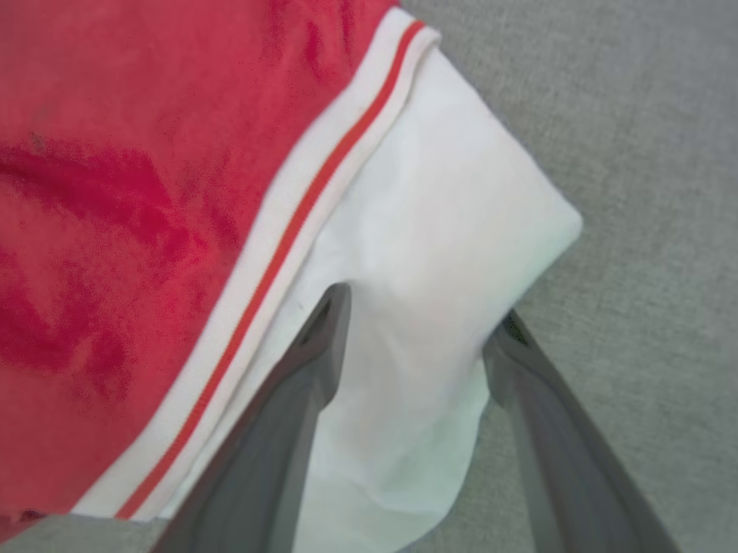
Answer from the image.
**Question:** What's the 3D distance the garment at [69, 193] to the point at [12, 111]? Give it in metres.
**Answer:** ~0.032 metres.

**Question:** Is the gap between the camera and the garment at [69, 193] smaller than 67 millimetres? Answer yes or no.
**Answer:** No.

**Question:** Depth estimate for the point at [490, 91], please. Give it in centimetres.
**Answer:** ~10.9 centimetres.

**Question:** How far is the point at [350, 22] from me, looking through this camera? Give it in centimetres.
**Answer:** ~10.9 centimetres.

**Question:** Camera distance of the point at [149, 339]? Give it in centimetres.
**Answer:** ~11.8 centimetres.

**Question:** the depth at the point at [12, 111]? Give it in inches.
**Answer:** ~4.7 inches.

